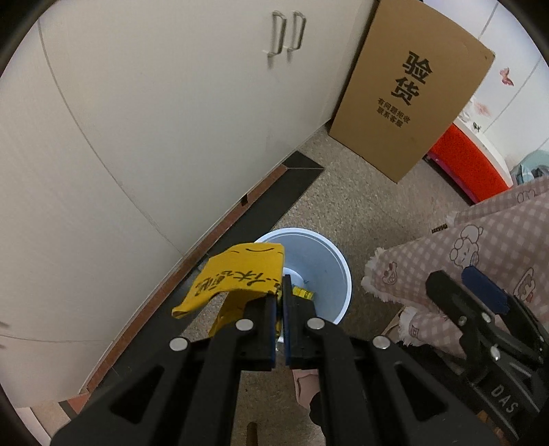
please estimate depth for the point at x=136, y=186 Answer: It's roughly 0.278 meters from the lens.
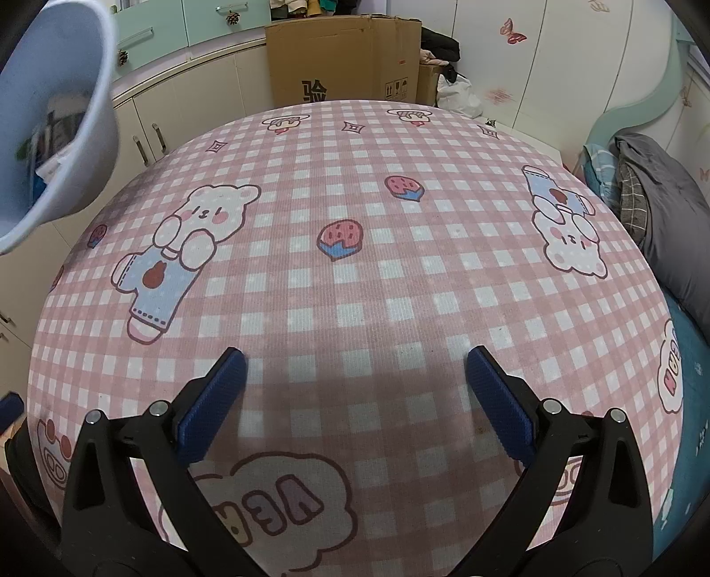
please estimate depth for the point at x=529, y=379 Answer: It's roughly 0.103 meters from the lens.
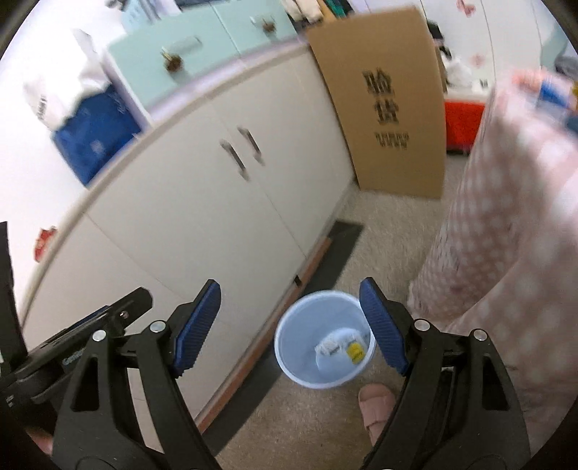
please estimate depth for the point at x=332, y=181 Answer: It's roughly 0.942 meters from the lens.
